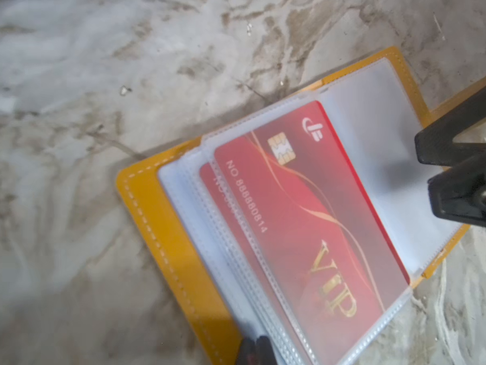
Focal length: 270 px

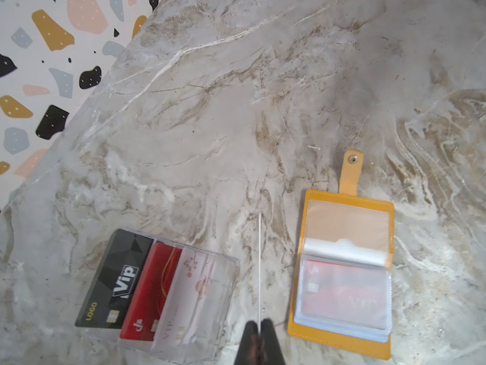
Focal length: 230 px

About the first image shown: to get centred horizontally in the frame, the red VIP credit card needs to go left.
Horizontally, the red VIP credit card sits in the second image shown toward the left.
